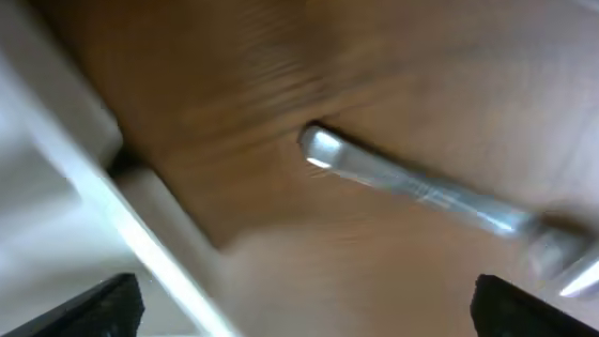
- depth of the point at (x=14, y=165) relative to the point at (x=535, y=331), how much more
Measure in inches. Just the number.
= 5.7
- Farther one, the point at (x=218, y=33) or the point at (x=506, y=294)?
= point at (x=218, y=33)
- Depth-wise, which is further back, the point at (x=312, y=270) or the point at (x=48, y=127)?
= point at (x=312, y=270)
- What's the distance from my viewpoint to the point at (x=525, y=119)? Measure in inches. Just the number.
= 5.4
